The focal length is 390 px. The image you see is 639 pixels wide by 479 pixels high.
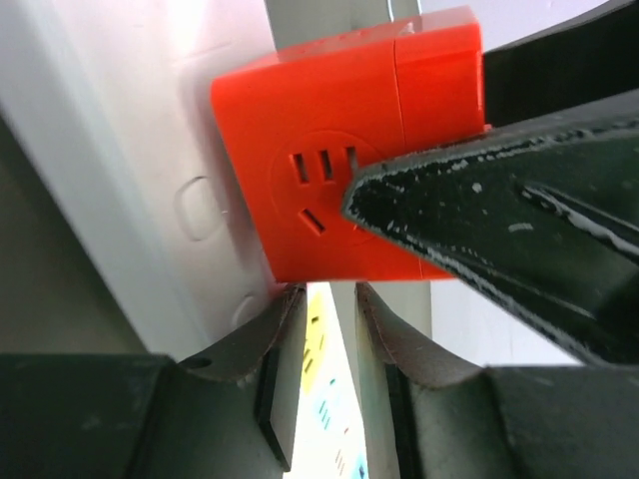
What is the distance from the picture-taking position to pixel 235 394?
0.05 m

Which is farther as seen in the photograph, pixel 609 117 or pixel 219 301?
pixel 219 301

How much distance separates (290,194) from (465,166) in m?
0.04

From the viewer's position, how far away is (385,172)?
0.261 feet

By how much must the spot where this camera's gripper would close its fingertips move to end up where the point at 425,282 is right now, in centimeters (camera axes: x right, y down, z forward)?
(14.0, 4.1, 39.6)

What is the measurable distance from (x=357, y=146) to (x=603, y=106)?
4.5 centimetres

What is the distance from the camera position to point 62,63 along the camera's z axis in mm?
69

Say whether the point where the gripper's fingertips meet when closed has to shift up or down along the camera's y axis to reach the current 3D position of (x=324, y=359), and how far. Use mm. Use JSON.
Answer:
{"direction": "down", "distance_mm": 39}

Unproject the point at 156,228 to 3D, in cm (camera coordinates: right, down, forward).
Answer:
(-4.1, -0.3, 9.6)

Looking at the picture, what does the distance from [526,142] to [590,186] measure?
1.5 centimetres

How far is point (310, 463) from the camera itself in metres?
0.18

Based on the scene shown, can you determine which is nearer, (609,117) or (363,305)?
(609,117)

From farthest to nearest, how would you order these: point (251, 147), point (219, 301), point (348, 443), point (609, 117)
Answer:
point (348, 443) > point (219, 301) > point (251, 147) > point (609, 117)

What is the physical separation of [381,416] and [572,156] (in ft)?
0.18

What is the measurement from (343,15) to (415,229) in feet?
0.84

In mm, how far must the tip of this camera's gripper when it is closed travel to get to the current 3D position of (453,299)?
503

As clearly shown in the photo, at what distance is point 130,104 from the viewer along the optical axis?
0.243 feet

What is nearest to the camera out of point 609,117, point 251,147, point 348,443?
point 609,117

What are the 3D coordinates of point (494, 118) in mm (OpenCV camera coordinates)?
(58, -42, 132)

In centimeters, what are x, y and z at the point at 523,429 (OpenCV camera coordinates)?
(1.6, 1.5, 3.0)

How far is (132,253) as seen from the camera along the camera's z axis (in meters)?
0.10

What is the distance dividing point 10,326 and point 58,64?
72 millimetres

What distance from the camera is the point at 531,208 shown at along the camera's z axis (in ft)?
0.24

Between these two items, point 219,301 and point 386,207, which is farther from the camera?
point 219,301

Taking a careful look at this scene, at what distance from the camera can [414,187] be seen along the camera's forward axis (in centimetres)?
7.9

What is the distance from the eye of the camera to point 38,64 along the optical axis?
0.229ft

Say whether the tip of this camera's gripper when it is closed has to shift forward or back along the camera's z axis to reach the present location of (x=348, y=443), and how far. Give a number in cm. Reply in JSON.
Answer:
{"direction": "forward", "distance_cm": 7.6}
